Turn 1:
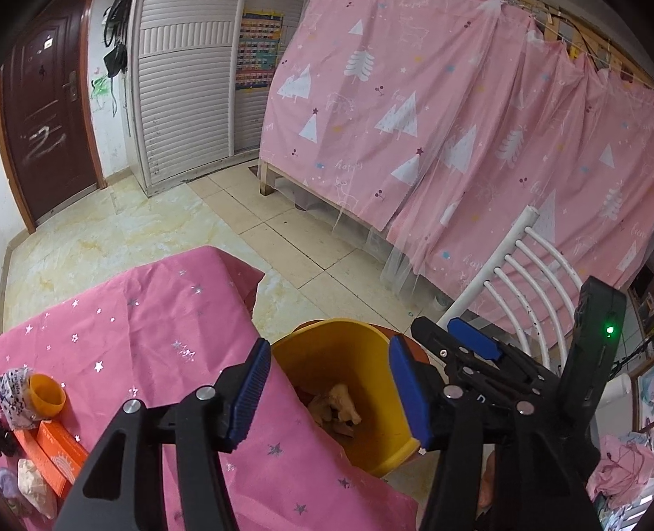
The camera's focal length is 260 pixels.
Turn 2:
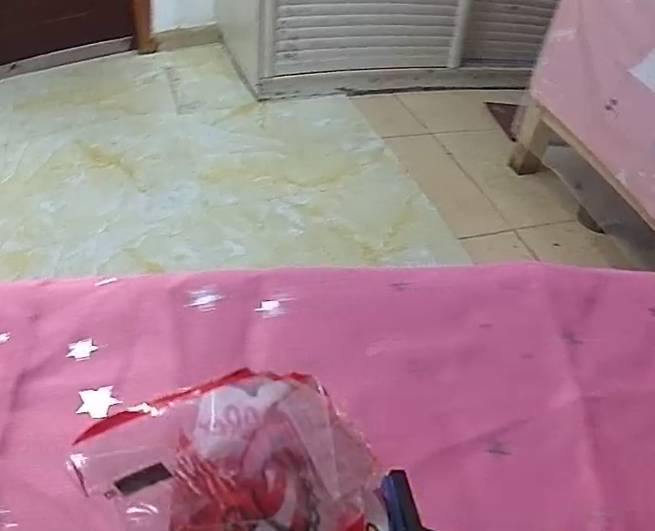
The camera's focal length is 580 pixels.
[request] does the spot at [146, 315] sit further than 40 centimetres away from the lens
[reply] no
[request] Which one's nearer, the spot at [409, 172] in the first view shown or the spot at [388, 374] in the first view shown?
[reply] the spot at [388, 374] in the first view shown
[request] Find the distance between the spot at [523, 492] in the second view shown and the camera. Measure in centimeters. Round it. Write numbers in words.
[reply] twenty-one centimetres
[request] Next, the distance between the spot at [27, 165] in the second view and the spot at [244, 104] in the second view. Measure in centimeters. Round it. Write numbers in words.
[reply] seventy-five centimetres
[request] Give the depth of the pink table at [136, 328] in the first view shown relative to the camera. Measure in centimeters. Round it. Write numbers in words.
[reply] nineteen centimetres
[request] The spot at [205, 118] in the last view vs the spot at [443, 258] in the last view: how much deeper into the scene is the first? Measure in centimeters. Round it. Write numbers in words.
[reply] forty-one centimetres
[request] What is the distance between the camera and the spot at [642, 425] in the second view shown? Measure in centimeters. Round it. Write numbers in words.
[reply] twenty-three centimetres
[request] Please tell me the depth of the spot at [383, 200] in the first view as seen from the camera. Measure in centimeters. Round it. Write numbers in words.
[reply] one hundred thirteen centimetres
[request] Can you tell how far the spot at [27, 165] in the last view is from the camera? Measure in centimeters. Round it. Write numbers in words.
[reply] one hundred sixty-one centimetres
